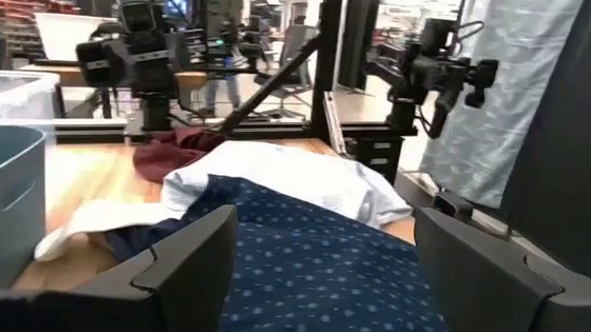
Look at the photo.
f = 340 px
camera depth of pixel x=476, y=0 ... 2.74 meters
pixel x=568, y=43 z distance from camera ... 2.35 meters
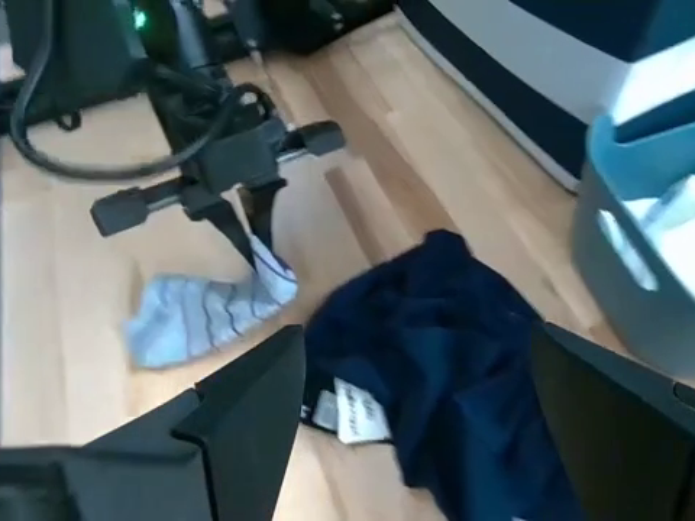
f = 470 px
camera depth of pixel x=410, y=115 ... 0.51 meters
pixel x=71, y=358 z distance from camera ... 0.40 meters
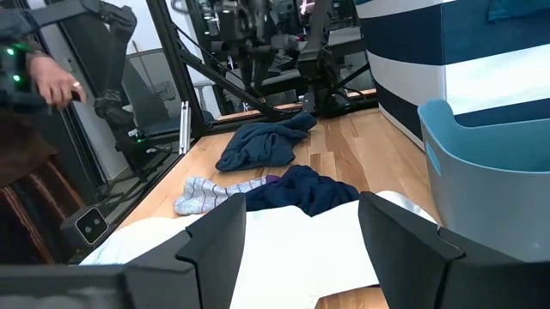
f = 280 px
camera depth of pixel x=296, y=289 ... 0.25 meters
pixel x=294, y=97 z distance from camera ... 1.08 meters
